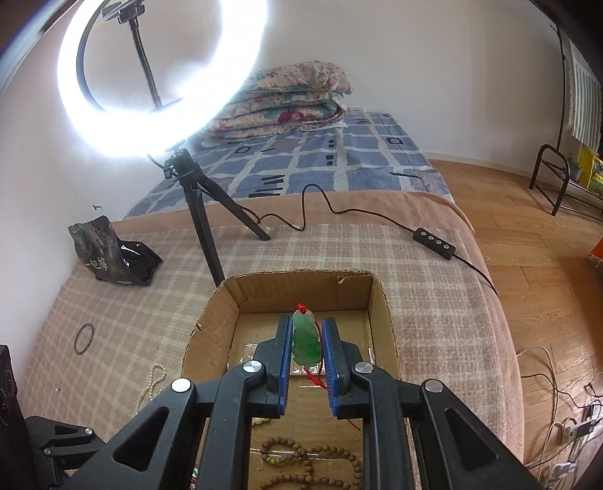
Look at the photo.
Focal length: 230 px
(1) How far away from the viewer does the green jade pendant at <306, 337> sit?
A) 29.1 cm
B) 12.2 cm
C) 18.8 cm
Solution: B) 12.2 cm
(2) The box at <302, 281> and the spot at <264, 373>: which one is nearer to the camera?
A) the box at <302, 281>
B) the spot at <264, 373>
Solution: B) the spot at <264, 373>
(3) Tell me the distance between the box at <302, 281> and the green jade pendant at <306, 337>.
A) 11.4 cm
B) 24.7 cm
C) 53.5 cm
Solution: A) 11.4 cm
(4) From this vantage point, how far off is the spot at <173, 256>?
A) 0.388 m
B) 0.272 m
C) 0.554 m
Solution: A) 0.388 m
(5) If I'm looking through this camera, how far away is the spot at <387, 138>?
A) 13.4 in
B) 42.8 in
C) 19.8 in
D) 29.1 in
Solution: D) 29.1 in
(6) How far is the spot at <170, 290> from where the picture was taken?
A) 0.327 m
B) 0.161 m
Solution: A) 0.327 m
